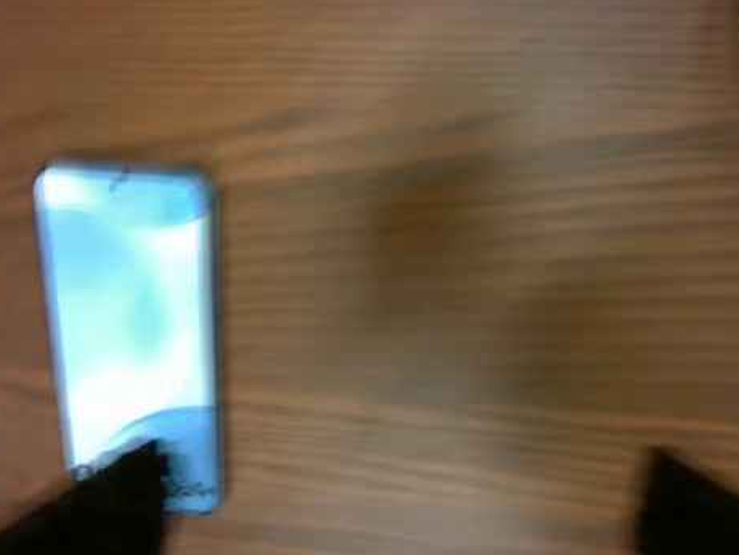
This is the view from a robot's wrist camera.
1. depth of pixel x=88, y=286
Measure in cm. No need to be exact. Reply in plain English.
By my estimate, pixel x=88, y=286 is 23 centimetres from the camera.
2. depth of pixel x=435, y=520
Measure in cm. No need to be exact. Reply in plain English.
By my estimate, pixel x=435, y=520 is 24 centimetres from the camera.
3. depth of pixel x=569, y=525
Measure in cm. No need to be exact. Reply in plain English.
By my estimate, pixel x=569, y=525 is 23 centimetres from the camera.
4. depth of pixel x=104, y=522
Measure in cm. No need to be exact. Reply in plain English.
By my estimate, pixel x=104, y=522 is 7 centimetres from the camera.
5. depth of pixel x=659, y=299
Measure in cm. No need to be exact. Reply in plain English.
By my estimate, pixel x=659, y=299 is 19 centimetres from the camera.
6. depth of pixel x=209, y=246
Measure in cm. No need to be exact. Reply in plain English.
By my estimate, pixel x=209, y=246 is 22 centimetres from the camera.
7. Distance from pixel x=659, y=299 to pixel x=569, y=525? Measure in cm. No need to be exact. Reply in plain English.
Pixel x=569, y=525 and pixel x=659, y=299 are 11 centimetres apart.
